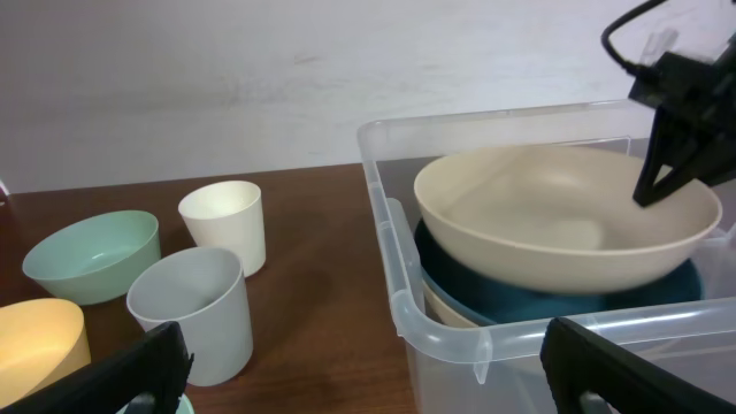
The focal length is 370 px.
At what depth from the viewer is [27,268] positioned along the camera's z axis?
345mm

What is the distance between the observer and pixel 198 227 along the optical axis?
335mm

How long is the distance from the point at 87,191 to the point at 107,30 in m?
0.251

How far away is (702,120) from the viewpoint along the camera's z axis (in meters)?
0.237

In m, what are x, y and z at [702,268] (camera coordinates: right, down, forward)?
(0.314, 0.057, 0.349)

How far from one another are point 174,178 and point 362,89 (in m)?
0.341

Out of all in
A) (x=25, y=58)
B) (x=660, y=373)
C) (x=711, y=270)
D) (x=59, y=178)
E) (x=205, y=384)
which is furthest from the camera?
(x=59, y=178)

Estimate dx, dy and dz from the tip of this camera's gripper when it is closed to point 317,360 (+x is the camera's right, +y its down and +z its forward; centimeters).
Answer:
(-4.0, 8.5, 19.4)

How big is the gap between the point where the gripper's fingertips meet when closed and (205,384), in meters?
0.233

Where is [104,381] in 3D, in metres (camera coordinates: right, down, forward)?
(-0.048, 0.031, 0.066)

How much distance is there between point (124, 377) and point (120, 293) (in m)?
0.351

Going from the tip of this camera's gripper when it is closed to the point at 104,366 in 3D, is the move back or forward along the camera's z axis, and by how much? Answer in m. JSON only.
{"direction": "back", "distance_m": 0.027}

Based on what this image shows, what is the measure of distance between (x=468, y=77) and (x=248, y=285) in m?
0.434

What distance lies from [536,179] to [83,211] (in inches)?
23.72

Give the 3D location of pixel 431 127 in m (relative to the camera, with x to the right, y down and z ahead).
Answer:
(0.060, -0.078, 0.362)

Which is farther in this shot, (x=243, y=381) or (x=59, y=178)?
(x=59, y=178)

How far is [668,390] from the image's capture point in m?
0.060

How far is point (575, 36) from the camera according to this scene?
0.551 metres

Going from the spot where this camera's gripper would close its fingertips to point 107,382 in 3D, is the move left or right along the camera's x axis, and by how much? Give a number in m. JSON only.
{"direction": "left", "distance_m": 0.047}

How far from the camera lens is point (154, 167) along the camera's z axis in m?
0.600

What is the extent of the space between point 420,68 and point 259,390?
472mm

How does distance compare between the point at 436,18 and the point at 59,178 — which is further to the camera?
the point at 59,178

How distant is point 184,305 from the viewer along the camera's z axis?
28.7 centimetres

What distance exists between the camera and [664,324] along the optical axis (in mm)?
159

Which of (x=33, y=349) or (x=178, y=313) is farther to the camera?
(x=33, y=349)

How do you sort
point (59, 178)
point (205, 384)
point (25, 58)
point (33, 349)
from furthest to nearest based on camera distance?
point (59, 178), point (25, 58), point (33, 349), point (205, 384)

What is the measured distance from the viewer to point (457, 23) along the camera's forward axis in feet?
1.738
